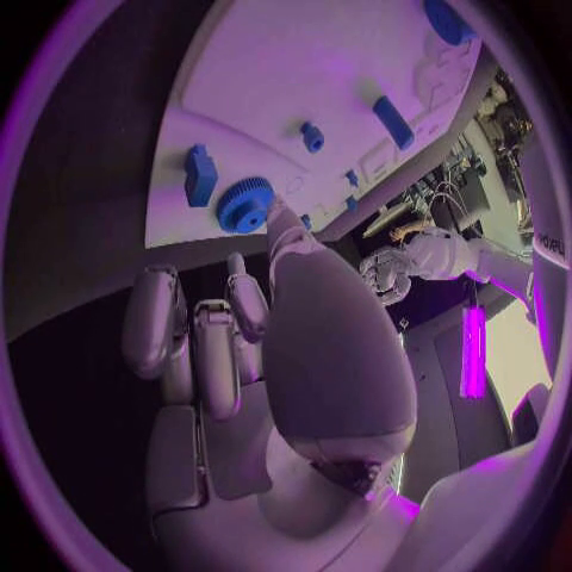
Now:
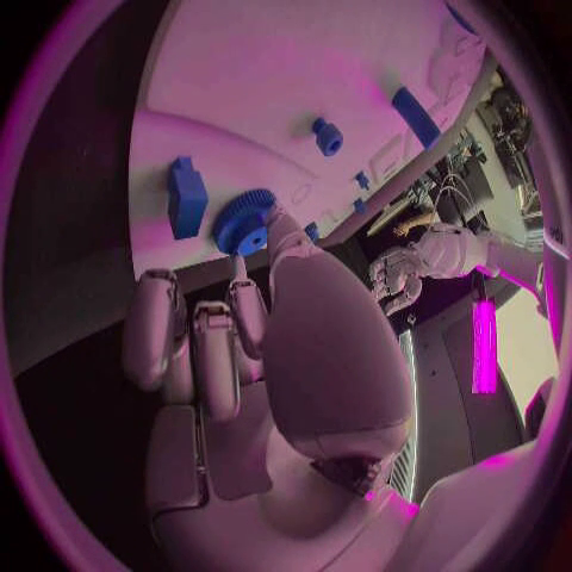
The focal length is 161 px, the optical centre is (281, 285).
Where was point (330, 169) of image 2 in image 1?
[321, 165]
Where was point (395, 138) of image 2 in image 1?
[383, 141]
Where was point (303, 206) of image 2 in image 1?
[296, 197]
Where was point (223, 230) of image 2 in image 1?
[225, 209]
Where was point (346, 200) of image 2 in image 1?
[337, 196]
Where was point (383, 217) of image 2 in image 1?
[379, 219]
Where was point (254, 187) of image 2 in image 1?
[253, 175]
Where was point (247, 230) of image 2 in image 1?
[245, 211]
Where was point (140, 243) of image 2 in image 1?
[155, 212]
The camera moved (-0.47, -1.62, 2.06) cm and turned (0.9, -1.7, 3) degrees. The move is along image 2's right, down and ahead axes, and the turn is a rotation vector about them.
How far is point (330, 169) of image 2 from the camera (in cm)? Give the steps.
Same point in image 1: (321, 165)
Lens distortion: too large to triangulate
Estimated depth ≈ 14.0 cm
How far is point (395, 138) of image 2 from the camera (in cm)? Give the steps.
Same point in image 1: (383, 141)
Lens distortion: too large to triangulate
Estimated depth ≈ 13.7 cm
